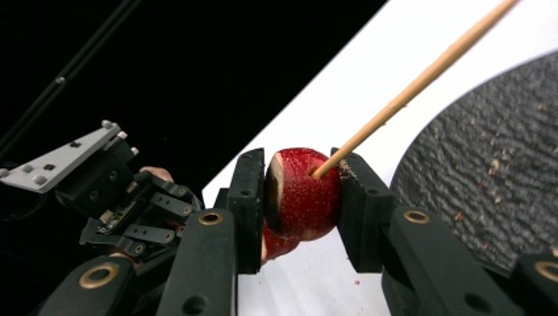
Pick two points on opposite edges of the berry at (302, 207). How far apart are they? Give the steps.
Real size ≈ 3.0 cm
Endpoints: (302, 148), (302, 240)
Size in the image = 240 - 148 = 92 px
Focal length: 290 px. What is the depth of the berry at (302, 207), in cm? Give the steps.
Distance = focal length · real size / size in the image = 290 · 3.0 / 92 = 9.5 cm
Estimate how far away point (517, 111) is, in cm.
18.7
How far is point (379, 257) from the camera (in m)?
0.076
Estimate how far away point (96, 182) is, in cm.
19.9
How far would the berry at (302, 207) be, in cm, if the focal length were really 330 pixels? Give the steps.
Distance = focal length · real size / size in the image = 330 · 3.0 / 92 = 10.8 cm
